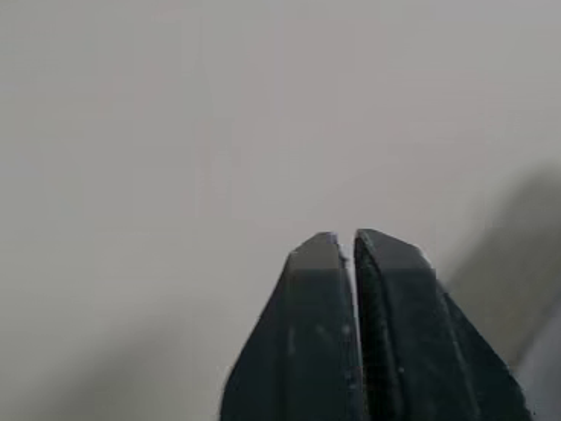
Any idea how far point (354, 362) is from point (531, 246) in centimetres?
13.4
Point (438, 356) further away than point (548, 240)?
No.
Give the depth of point (532, 160) relative to the camera. Give it in centimetres.
20.3
Is point (531, 246) nearer to the point the photo was taken from than point (391, 258)?
No.
Estimate how far from the lens point (374, 255) is. Give it in centimetres.
8.2
Find the depth of point (354, 362). Give it in centimetres.
6.4
